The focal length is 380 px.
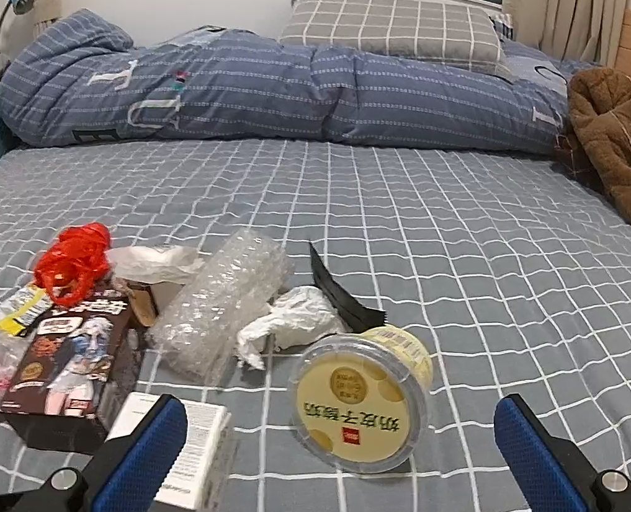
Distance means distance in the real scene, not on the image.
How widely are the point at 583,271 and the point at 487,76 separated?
2.035ft

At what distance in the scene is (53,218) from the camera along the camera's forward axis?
1.729 ft

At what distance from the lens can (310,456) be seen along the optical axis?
22.1 cm

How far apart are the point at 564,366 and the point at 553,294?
0.114m

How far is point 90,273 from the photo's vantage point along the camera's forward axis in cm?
30.7

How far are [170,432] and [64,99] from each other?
43.49 inches

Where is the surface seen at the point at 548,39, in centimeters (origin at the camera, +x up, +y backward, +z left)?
(80.2, -101.8, -79.7)

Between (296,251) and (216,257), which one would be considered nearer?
(216,257)

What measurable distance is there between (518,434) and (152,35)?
1.457 m

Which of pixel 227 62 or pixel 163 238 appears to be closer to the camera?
pixel 163 238

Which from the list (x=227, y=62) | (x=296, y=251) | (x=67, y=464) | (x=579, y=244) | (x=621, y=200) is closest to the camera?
(x=67, y=464)

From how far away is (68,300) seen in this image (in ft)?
0.920

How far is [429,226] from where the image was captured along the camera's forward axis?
50.9 centimetres

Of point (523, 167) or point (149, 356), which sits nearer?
point (149, 356)

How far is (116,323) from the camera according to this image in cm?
27.1

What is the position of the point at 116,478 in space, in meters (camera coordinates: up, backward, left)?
(-0.048, -0.067, 0.046)

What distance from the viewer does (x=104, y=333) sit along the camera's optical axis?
25.8cm

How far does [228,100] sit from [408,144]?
42.0 cm

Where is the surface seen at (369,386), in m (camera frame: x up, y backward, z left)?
(-0.071, -0.198, -0.029)

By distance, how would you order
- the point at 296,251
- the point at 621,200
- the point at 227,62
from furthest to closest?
the point at 227,62 > the point at 621,200 > the point at 296,251

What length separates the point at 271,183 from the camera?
0.629 m

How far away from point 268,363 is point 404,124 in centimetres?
68.2

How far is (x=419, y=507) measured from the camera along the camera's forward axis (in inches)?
7.63
